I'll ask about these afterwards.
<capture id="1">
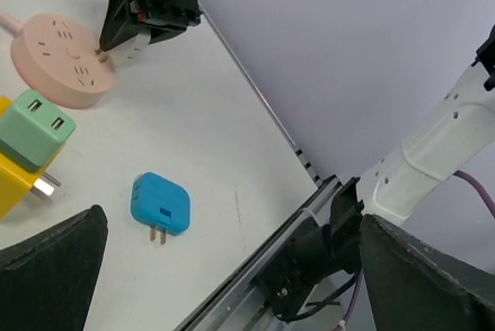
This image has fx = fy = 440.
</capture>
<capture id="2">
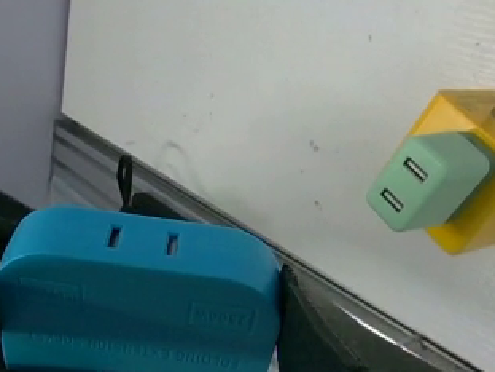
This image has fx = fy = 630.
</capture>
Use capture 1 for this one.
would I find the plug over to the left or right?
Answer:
left
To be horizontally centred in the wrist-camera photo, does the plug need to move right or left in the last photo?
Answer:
left
